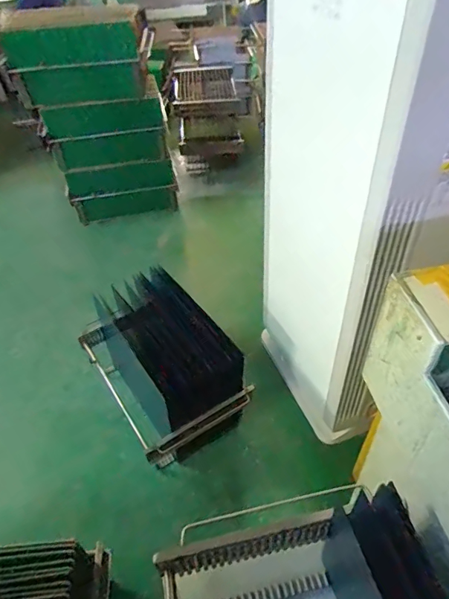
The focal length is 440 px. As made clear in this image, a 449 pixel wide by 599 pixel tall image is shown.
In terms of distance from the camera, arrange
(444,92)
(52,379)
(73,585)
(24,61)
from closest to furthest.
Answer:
(444,92) → (73,585) → (52,379) → (24,61)

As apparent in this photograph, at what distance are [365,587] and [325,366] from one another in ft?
2.87

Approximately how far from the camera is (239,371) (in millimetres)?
1668

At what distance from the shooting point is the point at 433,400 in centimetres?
61.5

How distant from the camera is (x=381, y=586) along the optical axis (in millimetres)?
677

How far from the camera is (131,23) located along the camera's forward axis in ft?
6.82

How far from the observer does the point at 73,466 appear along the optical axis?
164.7 centimetres

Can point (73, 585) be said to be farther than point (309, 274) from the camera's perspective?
No

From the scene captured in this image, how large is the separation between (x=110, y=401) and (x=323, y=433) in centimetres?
86.2

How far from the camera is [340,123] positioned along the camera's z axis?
137.9 cm

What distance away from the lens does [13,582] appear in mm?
1035

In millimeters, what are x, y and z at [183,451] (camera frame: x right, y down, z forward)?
(-150, 555, 1616)

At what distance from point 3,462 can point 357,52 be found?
72.60 inches

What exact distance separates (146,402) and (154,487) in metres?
0.35

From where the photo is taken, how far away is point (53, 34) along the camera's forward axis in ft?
7.13

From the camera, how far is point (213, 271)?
2.56 metres

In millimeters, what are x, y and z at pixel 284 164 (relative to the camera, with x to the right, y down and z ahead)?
(210, -472, 1532)

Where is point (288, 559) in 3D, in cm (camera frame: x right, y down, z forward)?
(13.2, 53.4, 90.0)

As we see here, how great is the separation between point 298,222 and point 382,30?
0.68 meters

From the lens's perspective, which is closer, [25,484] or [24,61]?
[25,484]

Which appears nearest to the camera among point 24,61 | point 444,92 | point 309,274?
point 444,92

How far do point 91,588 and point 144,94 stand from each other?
2158 mm

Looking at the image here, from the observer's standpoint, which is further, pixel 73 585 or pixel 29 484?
pixel 29 484
